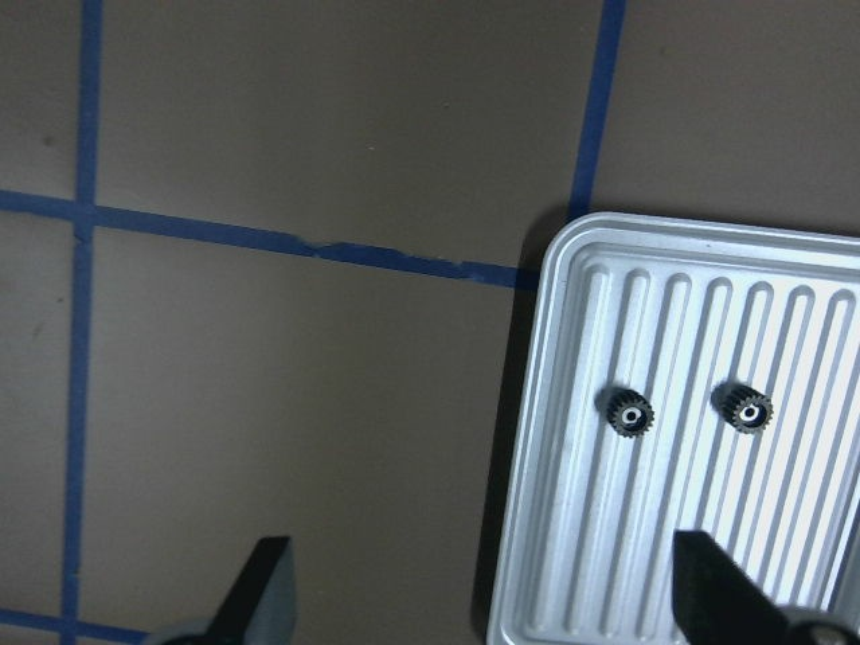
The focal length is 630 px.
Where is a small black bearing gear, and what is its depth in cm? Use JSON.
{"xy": [628, 410], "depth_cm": 30.5}
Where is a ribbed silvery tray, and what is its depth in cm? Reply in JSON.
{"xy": [669, 309], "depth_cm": 30.4}
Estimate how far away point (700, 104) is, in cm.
28.7
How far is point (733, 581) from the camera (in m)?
0.119
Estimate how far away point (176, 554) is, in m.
0.345
